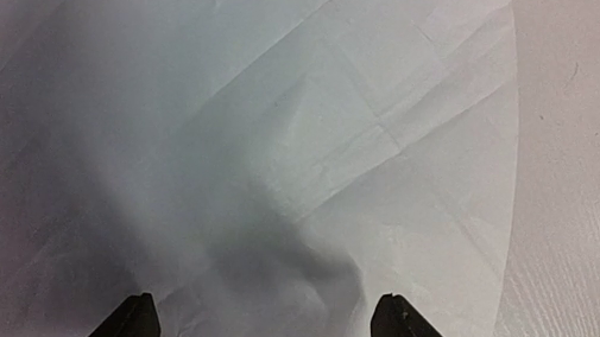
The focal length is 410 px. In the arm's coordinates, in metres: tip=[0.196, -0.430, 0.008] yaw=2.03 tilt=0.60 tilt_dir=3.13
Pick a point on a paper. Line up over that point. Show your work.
Paper: at (210, 75)
Spot straight below the gripper: (263, 304)
Offset right in the picture ≈ -0.013 m
Offset up in the picture ≈ 0.061 m
Picture right, in the arm's axes = (cos(yaw), sin(yaw)) = (cos(2.03), sin(2.03)) = (-0.443, 0.896)
Picture up, in the arm's axes = (-sin(yaw), cos(yaw)) = (-0.896, -0.443)
Move = offset right · picture right + offset up · picture up = -0.013 · (-0.443, 0.896) + 0.061 · (-0.896, -0.443) = (-0.049, -0.039) m
Goal = tip + move = (0.196, -0.430) + (-0.049, -0.039) = (0.147, -0.469) m
Distance to move = √((-0.049)² + (-0.039)²) = 0.063 m
Lined up already (within 0.02 m)? 0.063 ≥ 0.02, so no
